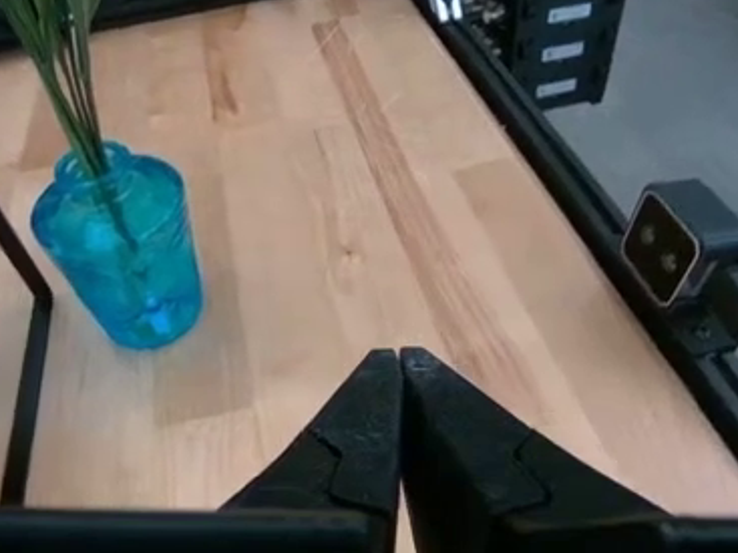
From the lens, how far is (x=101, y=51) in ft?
1.848

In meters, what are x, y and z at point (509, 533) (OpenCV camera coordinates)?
(0.012, 0.022, 0.056)

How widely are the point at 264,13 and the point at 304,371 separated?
0.408 meters

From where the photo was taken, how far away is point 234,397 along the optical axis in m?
0.309

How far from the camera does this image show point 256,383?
31.4 centimetres

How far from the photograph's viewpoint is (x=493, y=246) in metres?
0.372

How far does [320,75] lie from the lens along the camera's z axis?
0.511 metres

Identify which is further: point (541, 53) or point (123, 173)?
point (541, 53)

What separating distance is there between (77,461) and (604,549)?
11.63 inches

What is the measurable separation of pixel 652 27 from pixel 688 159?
768 millimetres

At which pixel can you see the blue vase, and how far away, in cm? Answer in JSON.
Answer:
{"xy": [121, 272], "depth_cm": 28.7}

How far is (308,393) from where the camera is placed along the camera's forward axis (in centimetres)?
30.9

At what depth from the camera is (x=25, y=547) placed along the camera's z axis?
0.035 metres

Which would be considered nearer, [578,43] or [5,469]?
[5,469]

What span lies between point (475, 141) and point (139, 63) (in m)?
0.301

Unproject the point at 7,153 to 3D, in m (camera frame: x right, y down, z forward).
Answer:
(-0.269, -0.091, 0.460)

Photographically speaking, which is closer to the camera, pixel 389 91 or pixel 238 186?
pixel 238 186

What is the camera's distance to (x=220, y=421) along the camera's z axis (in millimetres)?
300
